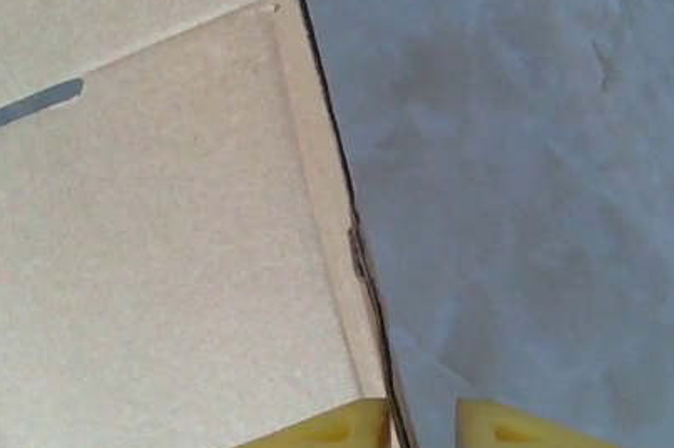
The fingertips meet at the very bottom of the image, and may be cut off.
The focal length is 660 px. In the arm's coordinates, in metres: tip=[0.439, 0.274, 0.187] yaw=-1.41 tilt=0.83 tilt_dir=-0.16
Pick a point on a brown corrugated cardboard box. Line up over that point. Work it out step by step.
Brown corrugated cardboard box: at (122, 268)
Spot straight below the gripper: (273, 418)
Offset right in the picture ~ -0.052 m
Offset up in the picture ~ 0.040 m
Picture right, in the arm's axes = (cos(yaw), sin(yaw)) = (cos(-1.41), sin(-1.41)) = (0.160, -0.987)
Picture up, in the arm's axes = (-sin(yaw), cos(yaw)) = (0.987, 0.160)
Move = offset right * picture right + offset up * picture up = -0.052 * (0.160, -0.987) + 0.040 * (0.987, 0.160) = (0.031, 0.058) m
Target = tip + move = (0.439, 0.274) + (0.031, 0.058) = (0.470, 0.332) m
Distance to move = sqrt(0.031**2 + 0.058**2) = 0.066 m
Lined up to begin with (within 0.02 m)? 0.066 >= 0.02, so no
